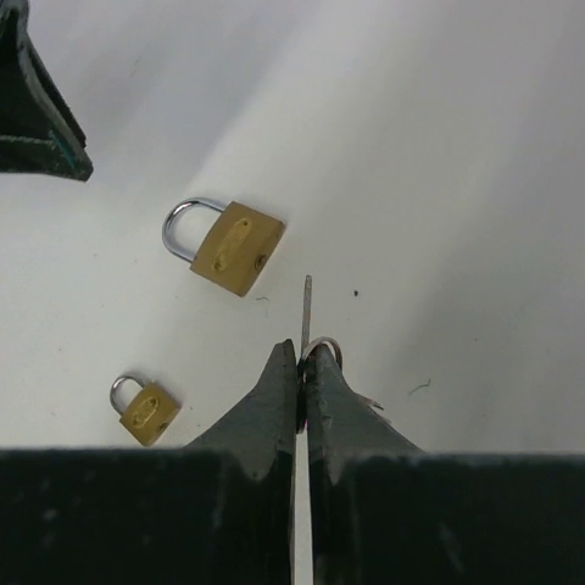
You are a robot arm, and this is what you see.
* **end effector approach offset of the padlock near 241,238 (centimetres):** 21
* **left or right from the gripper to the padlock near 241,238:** left
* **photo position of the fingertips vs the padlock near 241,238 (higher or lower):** lower
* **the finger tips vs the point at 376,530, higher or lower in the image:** higher
